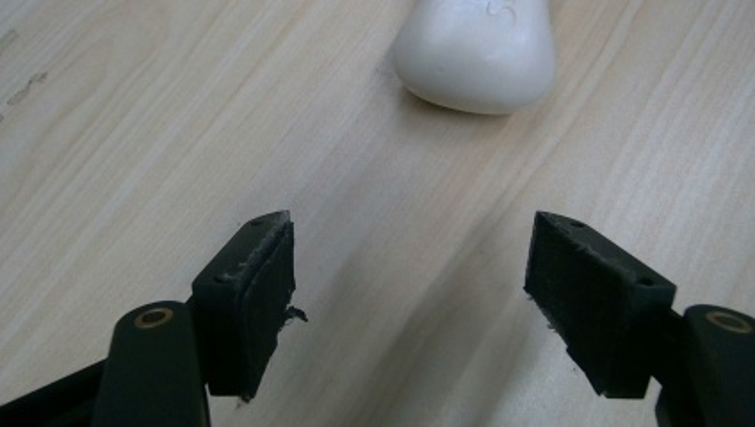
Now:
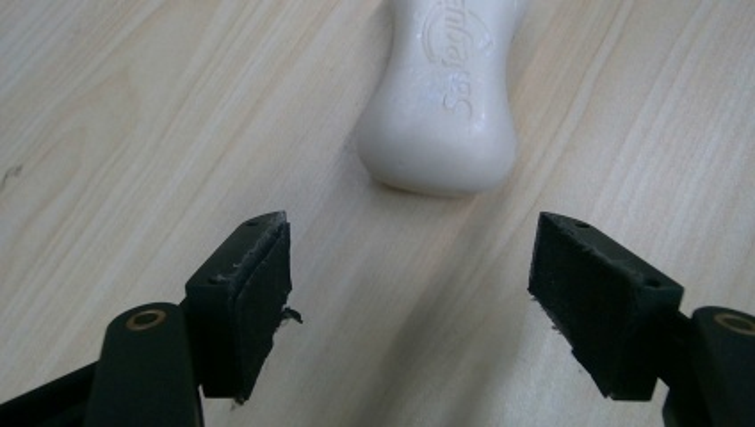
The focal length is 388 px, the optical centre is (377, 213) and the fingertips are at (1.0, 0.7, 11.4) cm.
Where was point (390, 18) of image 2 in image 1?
out of view
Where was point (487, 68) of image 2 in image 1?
out of view
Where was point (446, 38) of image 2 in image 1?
out of view
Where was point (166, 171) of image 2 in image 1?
[193, 85]
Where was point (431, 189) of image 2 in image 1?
[467, 104]
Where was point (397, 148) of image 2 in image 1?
[437, 53]
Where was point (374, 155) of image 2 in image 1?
[412, 62]
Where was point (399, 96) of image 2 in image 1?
[442, 2]
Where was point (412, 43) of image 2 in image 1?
out of view
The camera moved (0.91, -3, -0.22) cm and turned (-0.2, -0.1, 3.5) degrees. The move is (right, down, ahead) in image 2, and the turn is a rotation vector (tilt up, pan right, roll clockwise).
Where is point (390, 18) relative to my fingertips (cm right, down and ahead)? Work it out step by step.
Match in image 1: out of view, so can't triangulate
Depth ≈ 16.1 cm
Right of the camera = (x - centre x) * depth / focal length = (390 - 377) * 16.1 / 388 = 0.5 cm
Down from the camera = (y - centre y) * depth / focal length = (18 - 213) * 16.1 / 388 = -8.1 cm
Offset = (right, down, depth) - fingertips = (0.5, -8.1, 16.1) - (1.0, 0.7, 11.4) = (-0.5, -8.8, 4.7) cm
Between the fingers? no
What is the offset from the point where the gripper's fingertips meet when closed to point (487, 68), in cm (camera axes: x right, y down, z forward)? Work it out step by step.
Match in image 1: out of view, so can't triangulate
Depth ≈ 12.0 cm
Right of the camera = (x - centre x) * depth / focal length = (487 - 377) * 12.0 / 388 = 3.4 cm
Down from the camera = (y - centre y) * depth / focal length = (68 - 213) * 12.0 / 388 = -4.5 cm
Offset = (right, down, depth) - fingertips = (3.4, -4.5, 12.0) - (1.0, 0.7, 11.4) = (2.4, -5.2, 0.6) cm
Between the fingers? no
